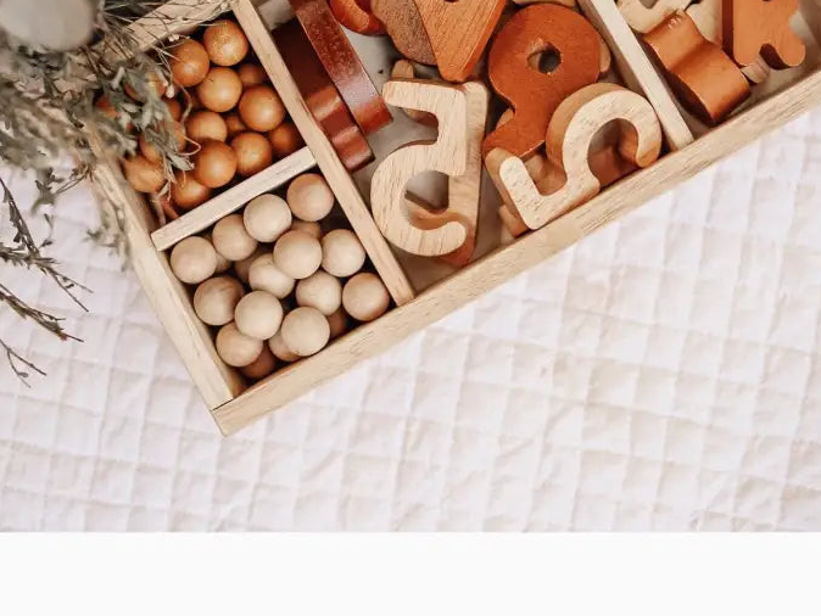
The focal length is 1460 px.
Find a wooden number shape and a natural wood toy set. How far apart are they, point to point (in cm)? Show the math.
Wooden number shape: pixel (437, 158), depth ≈ 61.0 cm
Natural wood toy set: pixel (480, 71), depth ≈ 63.5 cm
Difference in the image plane ≈ 4.3 cm
Depth difference = 63.5 − 61.0 = 2.5 cm
Total distance = √(difference in the image plane² + depth difference²) = √(4.3² + 2.5²) = 5.0 cm
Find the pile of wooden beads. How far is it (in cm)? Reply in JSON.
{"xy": [279, 278], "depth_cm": 60.8}
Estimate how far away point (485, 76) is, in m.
0.63
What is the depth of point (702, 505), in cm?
66.7
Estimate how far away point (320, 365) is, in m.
0.59
